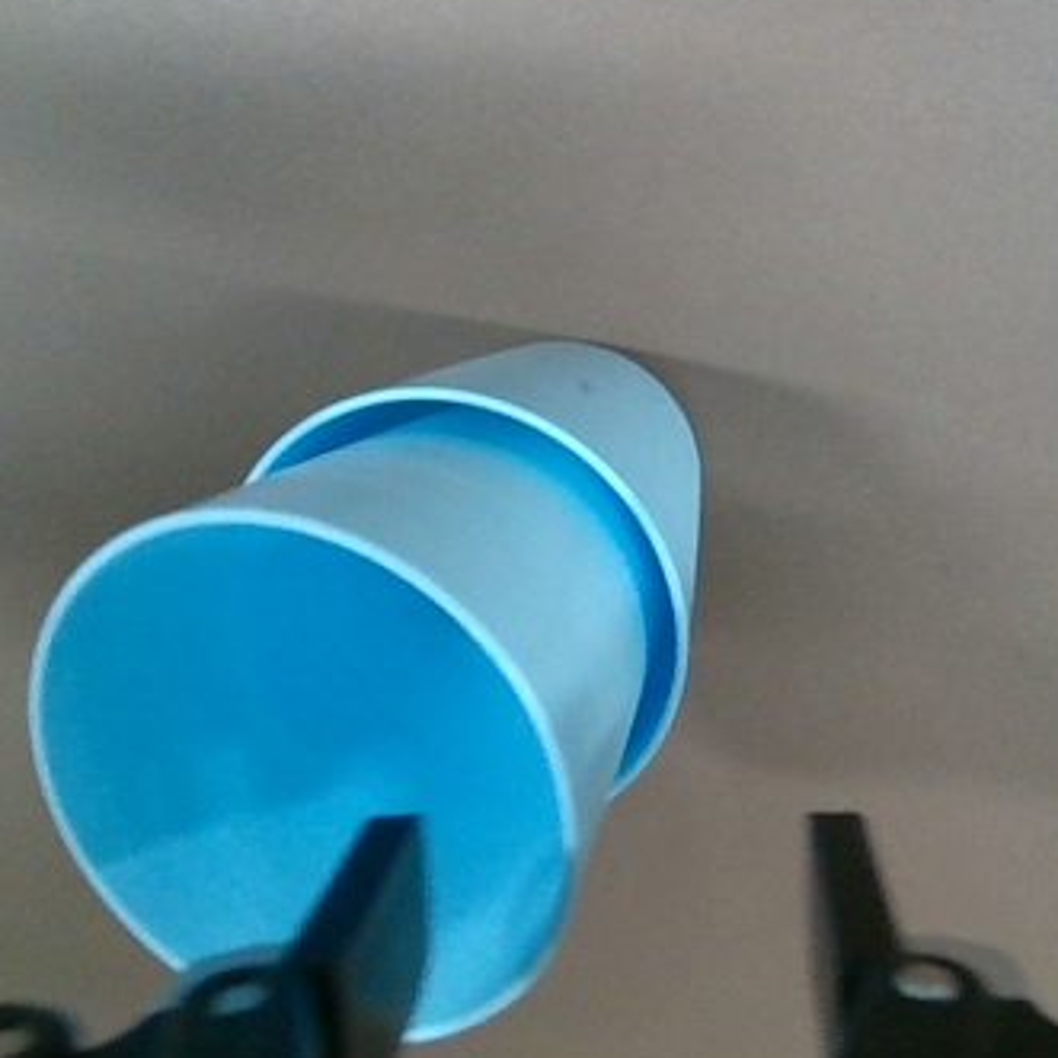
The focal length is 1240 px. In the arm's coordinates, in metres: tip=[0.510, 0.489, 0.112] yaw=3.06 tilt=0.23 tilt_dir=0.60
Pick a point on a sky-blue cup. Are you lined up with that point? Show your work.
Sky-blue cup: at (340, 621)
Where the gripper would land: (657, 763)
Gap right in the image ≈ -0.054 m
Gap up in the image ≈ 0.016 m
Image right, in the arm's axes = (cos(yaw), sin(yaw)) = (cos(3.06), sin(3.06)) = (-0.997, 0.082)
Image up, in the arm's axes = (-sin(yaw), cos(yaw)) = (-0.082, -0.997)
Move = gap right · image right + gap up · image up = -0.054 · (-0.997, 0.082) + 0.016 · (-0.082, -0.997) = (0.053, -0.020) m
New position = tip + move = (0.510, 0.489) + (0.053, -0.020) = (0.563, 0.469) m
Length of the move = √(0.053² + (-0.020)²) = 0.057 m
Lined up (within 0.02 m)? 0.057 ≥ 0.02, so no
